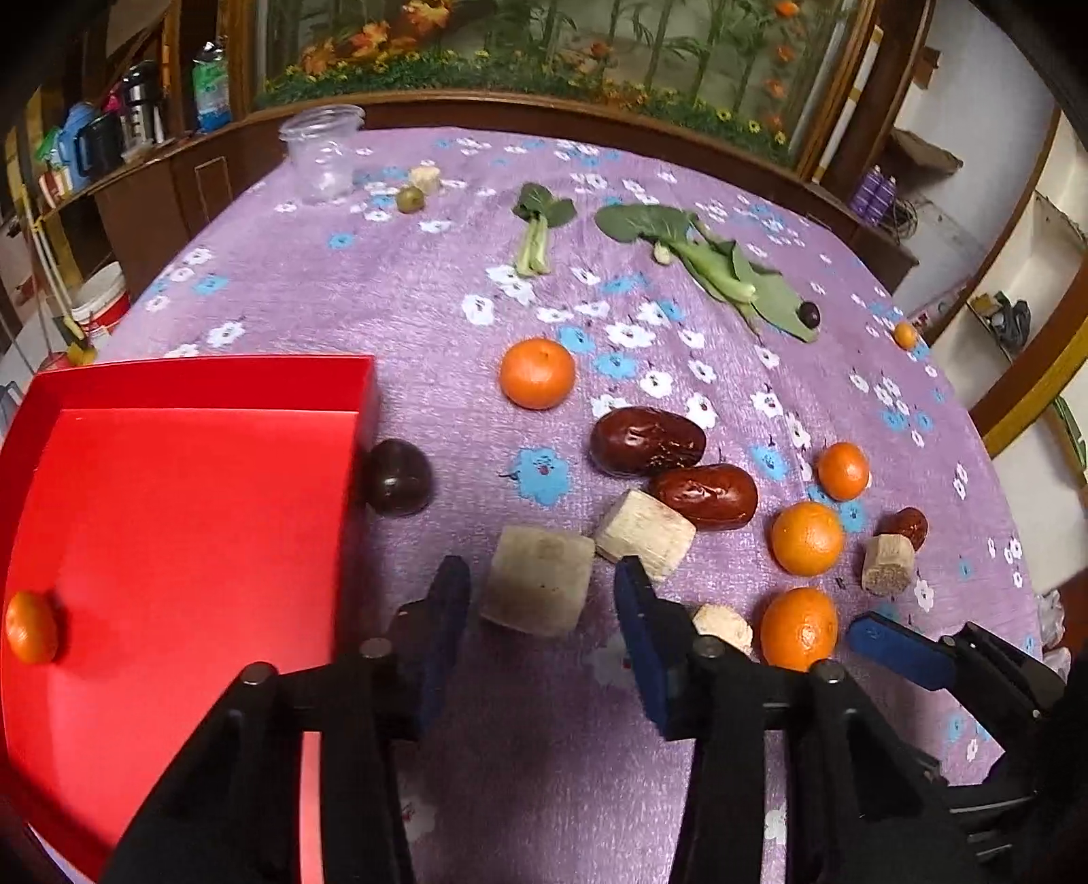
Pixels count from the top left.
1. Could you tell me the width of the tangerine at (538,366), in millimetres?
About 33 mm
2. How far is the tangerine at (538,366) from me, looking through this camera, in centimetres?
About 17.5 cm
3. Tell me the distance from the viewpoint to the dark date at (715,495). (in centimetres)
About 15.3 cm
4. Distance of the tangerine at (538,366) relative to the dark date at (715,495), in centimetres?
About 9.0 cm
